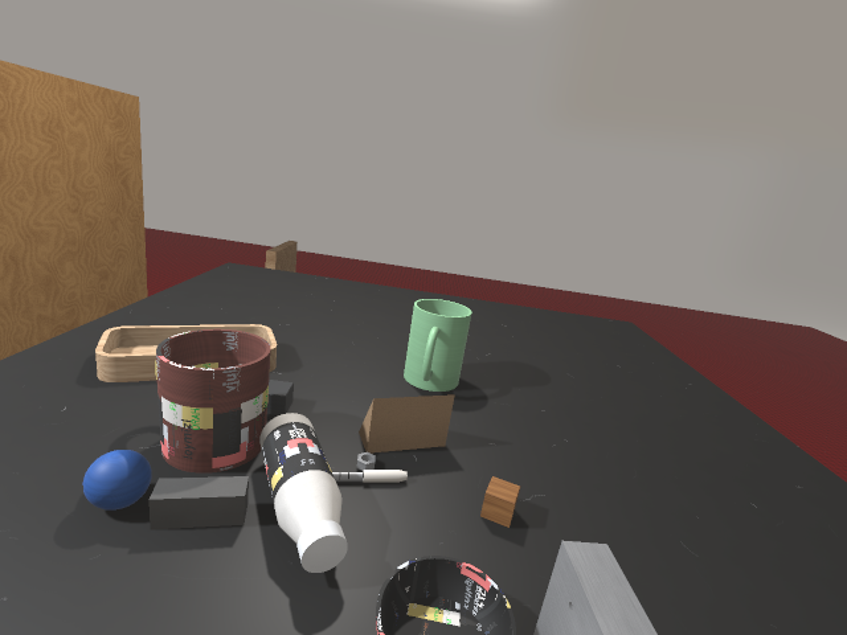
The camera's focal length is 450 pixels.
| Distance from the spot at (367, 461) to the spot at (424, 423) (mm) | 66 |
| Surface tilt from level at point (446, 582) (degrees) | 63 |
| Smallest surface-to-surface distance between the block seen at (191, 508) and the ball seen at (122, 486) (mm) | 9 |
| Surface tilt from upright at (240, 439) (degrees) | 1 |
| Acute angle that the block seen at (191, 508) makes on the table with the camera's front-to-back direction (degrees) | 74 |
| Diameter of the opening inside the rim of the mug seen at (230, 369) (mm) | 82 |
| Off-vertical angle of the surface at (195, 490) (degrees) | 90 |
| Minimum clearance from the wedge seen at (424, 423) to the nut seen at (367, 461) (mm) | 10 |
